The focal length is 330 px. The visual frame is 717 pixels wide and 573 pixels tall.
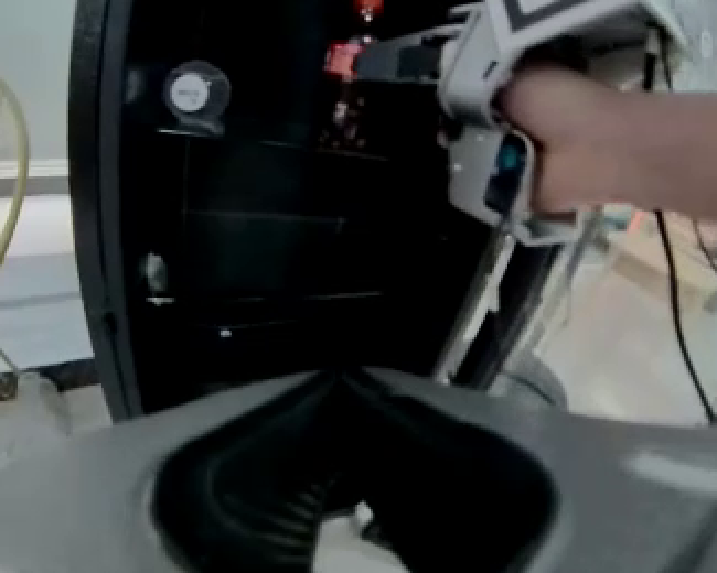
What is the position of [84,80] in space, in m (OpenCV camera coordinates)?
(-0.146, -0.103, 0.119)

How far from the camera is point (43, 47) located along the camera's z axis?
0.387 meters

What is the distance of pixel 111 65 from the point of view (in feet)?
0.395

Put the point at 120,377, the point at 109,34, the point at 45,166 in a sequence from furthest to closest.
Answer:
1. the point at 45,166
2. the point at 120,377
3. the point at 109,34

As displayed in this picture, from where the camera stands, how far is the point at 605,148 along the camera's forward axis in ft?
0.419

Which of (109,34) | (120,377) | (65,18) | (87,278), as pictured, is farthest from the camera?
(65,18)

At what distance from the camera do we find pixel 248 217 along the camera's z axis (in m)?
0.451

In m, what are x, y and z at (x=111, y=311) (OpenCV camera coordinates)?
(-0.180, 0.027, 0.211)

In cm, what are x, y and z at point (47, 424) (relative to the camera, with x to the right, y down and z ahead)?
(-66.4, 35.0, 56.1)

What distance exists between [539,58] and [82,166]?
10.20 inches

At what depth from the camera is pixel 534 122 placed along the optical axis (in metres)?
0.143

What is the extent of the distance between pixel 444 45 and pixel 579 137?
0.285ft

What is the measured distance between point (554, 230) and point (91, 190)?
274mm

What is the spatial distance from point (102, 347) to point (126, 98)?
19.2 cm

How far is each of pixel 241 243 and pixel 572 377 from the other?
1325 millimetres

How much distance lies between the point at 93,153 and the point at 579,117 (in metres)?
0.256

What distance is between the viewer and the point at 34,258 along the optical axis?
1.445 feet

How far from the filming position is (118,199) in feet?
0.547

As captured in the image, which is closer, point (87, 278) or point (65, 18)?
point (87, 278)

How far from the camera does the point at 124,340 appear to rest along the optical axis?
229 mm

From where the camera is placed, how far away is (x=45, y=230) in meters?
0.497
